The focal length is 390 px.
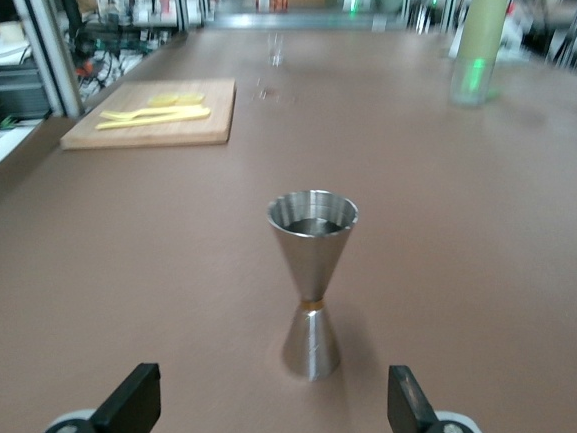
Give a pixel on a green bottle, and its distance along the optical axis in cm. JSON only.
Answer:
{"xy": [476, 41], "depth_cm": 69.9}

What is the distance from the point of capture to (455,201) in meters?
0.438

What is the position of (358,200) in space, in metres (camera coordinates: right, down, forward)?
(0.080, -0.018, 0.444)

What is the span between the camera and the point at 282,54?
1.230 meters

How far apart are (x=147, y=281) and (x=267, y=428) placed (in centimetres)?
16.8

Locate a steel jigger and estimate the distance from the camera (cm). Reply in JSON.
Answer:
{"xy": [311, 281], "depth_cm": 21.9}

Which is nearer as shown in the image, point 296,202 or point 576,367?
point 296,202

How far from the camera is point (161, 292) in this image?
12.60 inches

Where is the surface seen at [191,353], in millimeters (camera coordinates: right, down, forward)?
(-67, 95, 267)

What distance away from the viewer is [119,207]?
1.435 feet

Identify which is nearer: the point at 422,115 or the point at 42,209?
the point at 42,209

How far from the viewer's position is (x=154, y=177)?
0.500 metres

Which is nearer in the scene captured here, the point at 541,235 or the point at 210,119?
the point at 541,235

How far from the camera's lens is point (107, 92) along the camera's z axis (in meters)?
0.846

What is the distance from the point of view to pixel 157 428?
222 millimetres

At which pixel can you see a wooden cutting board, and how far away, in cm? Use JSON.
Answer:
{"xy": [157, 136], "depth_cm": 58.4}

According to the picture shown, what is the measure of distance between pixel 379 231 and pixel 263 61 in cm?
90.0

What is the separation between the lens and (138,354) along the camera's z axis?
0.267 metres

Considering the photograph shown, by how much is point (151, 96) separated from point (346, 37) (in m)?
1.054

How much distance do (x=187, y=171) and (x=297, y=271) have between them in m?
0.339
